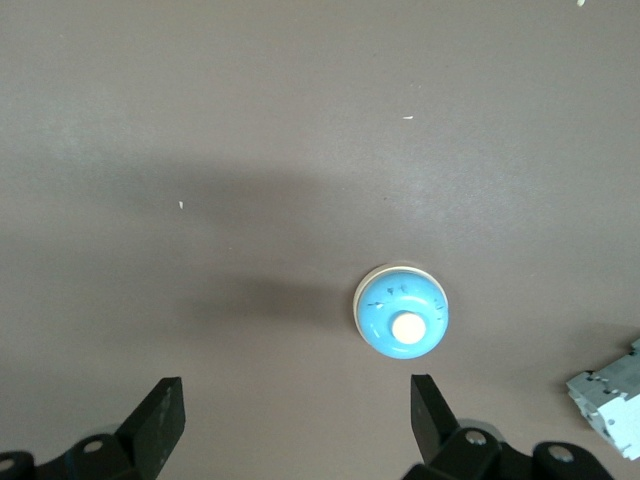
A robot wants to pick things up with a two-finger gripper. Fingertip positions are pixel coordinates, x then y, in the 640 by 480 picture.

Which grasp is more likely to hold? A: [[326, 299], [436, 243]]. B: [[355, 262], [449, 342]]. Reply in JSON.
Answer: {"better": "B", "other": "slips"}

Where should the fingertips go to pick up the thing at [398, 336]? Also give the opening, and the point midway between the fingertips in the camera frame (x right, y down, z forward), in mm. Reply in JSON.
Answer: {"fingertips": [[344, 333], [454, 280]], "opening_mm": 83, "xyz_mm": [52, 45, 264]}

